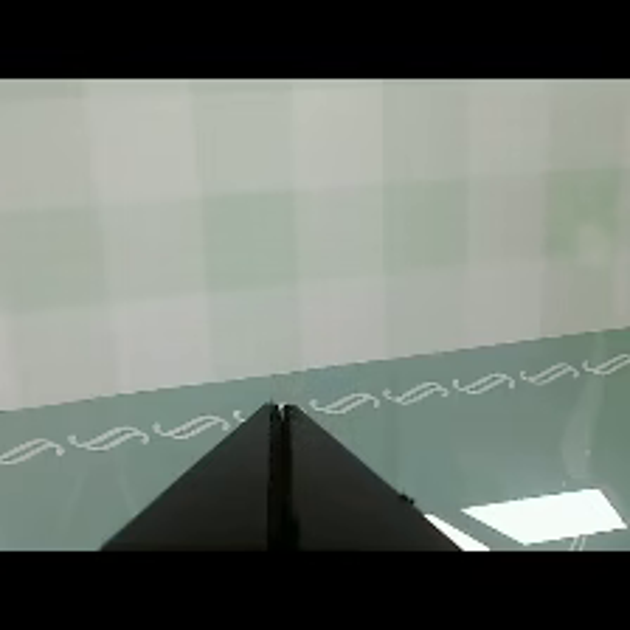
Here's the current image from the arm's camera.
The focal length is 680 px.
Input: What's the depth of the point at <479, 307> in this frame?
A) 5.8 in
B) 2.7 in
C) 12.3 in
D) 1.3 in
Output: C) 12.3 in
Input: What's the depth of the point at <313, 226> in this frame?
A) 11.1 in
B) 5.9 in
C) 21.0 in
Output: A) 11.1 in
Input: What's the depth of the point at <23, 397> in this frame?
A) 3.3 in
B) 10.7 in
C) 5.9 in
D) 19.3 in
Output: B) 10.7 in
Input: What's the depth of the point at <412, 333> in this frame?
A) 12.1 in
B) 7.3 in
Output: A) 12.1 in
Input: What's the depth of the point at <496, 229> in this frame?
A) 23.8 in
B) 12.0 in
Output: B) 12.0 in
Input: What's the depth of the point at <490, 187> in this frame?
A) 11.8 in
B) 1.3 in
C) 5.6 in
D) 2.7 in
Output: A) 11.8 in
